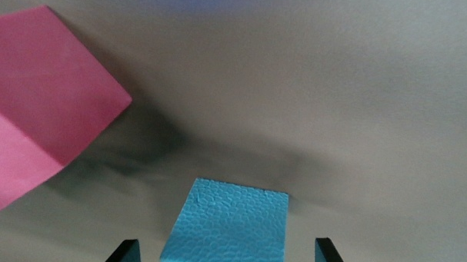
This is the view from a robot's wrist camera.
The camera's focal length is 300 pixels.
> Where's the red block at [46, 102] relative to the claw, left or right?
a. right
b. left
b
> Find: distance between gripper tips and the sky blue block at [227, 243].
2.4cm.
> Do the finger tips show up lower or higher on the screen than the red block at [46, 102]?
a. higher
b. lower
b
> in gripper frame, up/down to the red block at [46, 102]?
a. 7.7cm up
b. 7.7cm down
a
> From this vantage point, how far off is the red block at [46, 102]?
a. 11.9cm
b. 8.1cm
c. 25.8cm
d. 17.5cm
a
